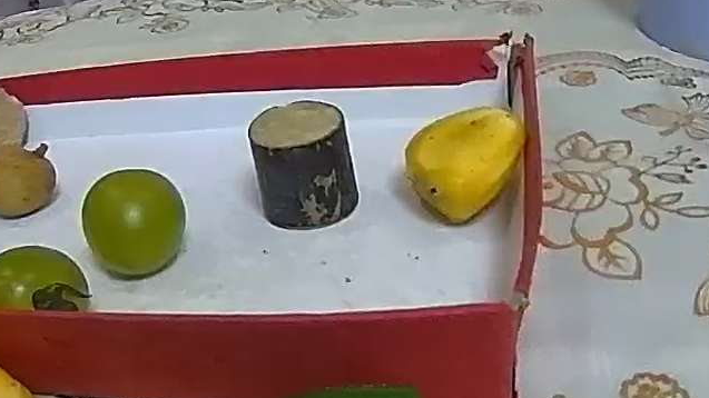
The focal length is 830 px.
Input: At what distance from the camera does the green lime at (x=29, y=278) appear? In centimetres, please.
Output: about 23.1 centimetres
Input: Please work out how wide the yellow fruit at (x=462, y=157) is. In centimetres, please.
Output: about 4.3 centimetres
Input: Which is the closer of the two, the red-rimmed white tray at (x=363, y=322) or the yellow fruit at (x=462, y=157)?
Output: the red-rimmed white tray
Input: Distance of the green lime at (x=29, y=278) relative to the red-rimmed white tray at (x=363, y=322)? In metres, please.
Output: about 0.105 metres
